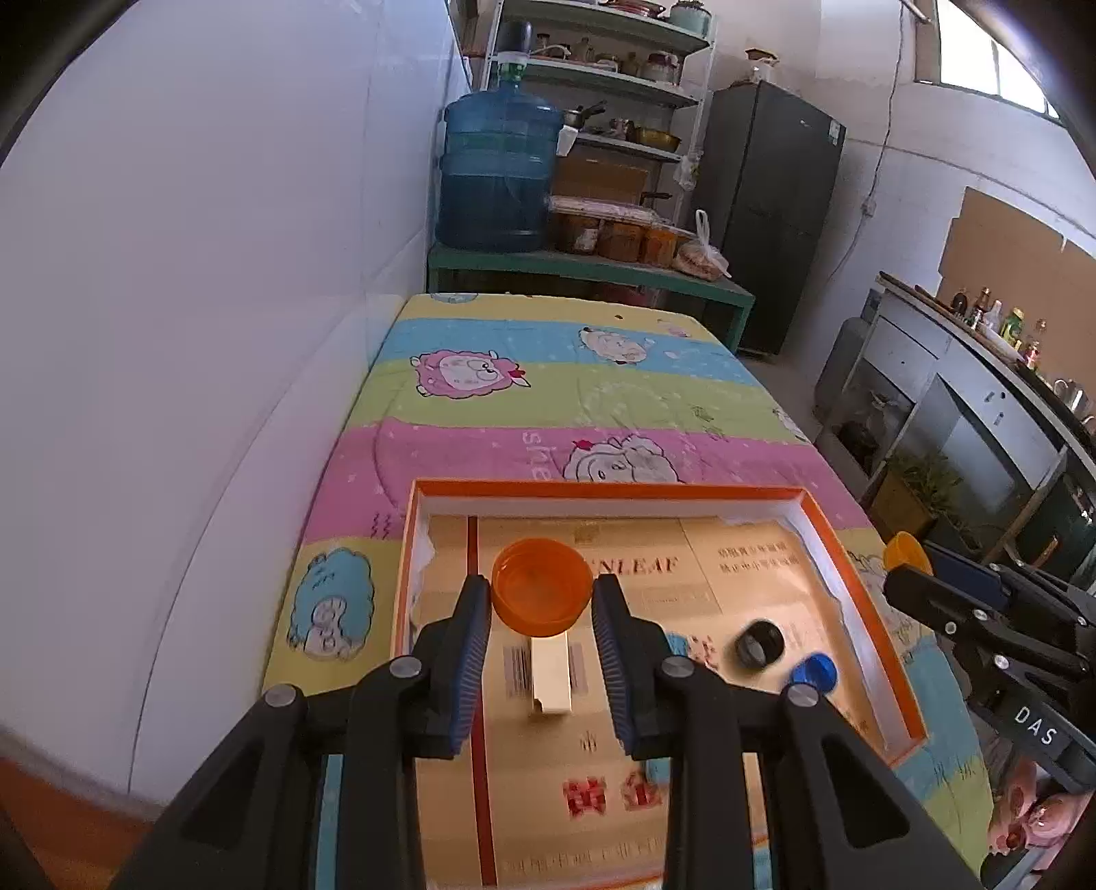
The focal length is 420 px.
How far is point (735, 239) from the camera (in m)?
1.58
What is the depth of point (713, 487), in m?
0.28
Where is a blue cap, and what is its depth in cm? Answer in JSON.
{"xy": [816, 669], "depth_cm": 20.1}
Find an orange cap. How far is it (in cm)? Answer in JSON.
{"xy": [542, 582], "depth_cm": 12.8}
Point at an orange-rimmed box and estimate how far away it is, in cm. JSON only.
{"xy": [542, 802], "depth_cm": 15.0}
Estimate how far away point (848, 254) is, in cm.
151.2
